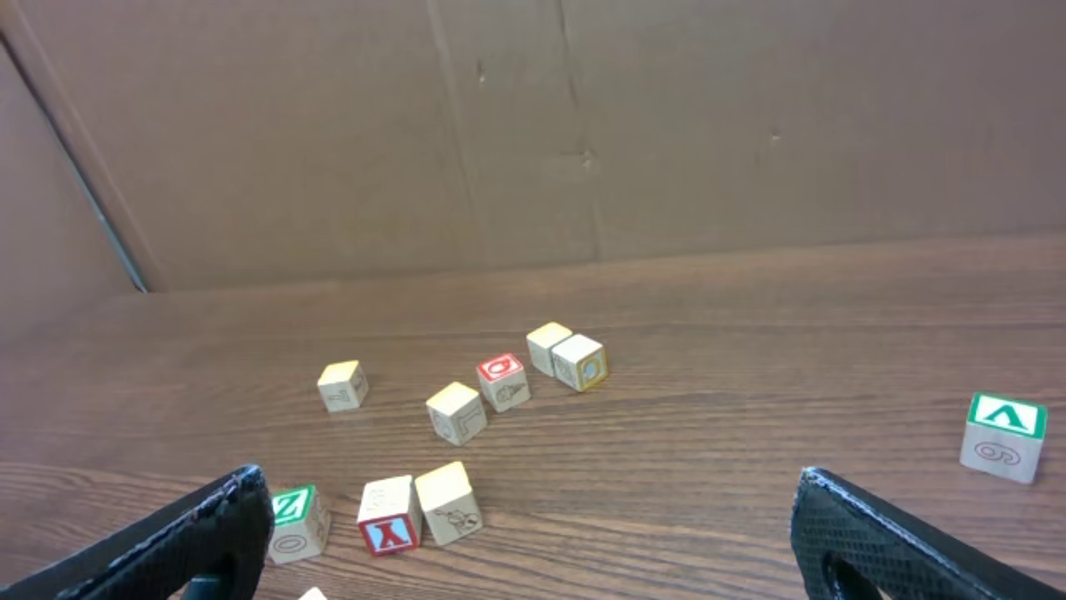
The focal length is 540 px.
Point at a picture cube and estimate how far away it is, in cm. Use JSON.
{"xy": [457, 410], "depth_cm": 38.7}
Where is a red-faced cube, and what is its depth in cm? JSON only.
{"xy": [502, 374], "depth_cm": 41.5}
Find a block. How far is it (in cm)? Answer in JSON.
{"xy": [1005, 422], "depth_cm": 27.5}
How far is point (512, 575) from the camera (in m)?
0.291
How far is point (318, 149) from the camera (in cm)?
70.2
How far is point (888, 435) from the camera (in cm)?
32.1
